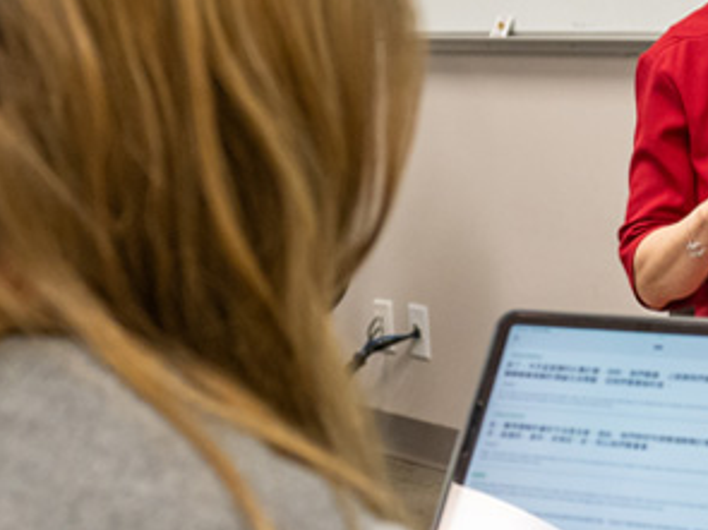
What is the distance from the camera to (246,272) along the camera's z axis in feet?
2.97

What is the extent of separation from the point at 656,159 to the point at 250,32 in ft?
4.81

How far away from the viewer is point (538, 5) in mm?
3943

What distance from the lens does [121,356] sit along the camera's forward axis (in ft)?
2.85

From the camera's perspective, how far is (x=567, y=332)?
157 centimetres

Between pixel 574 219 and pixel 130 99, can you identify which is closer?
pixel 130 99

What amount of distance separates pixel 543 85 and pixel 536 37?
0.37 feet

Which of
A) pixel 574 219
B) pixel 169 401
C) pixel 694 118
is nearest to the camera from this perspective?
pixel 169 401

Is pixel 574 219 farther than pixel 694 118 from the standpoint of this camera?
Yes

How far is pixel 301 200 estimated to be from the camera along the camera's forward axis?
3.00ft

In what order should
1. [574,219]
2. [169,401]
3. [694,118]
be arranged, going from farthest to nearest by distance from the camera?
1. [574,219]
2. [694,118]
3. [169,401]

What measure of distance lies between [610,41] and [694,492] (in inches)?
93.5

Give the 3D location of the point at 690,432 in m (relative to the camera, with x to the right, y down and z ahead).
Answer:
(0.27, 0.14, 1.48)

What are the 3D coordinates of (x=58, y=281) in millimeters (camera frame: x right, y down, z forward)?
(-143, 8, 894)

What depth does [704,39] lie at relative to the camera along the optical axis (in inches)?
90.1

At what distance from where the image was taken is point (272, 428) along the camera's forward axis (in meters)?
0.87

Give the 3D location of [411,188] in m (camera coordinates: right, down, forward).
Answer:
(0.14, -0.19, 4.42)

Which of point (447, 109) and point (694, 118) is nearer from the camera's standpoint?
point (694, 118)

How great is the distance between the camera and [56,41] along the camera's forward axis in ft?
2.90

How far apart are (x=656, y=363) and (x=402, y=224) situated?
3003 mm

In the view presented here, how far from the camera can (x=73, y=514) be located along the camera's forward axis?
83 cm

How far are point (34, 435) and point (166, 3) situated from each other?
22 centimetres

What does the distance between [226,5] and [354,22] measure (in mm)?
82
